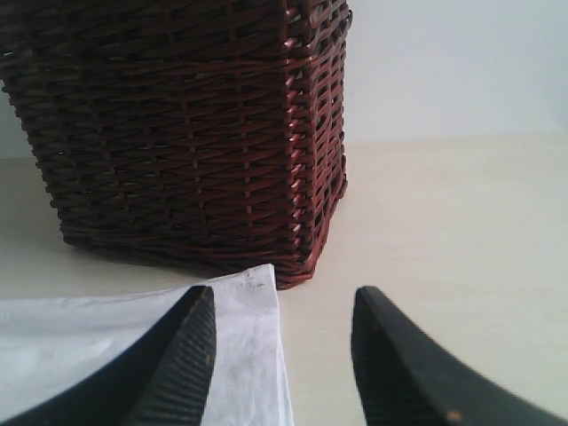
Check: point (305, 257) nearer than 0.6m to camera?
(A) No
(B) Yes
B
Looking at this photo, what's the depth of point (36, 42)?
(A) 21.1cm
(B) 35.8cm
B
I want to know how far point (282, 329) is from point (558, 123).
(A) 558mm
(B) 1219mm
A
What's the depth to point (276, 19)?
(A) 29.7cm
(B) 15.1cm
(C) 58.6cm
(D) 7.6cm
A
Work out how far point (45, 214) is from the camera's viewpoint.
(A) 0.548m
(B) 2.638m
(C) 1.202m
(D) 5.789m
A
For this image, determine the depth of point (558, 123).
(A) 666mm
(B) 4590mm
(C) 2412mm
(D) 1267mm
A
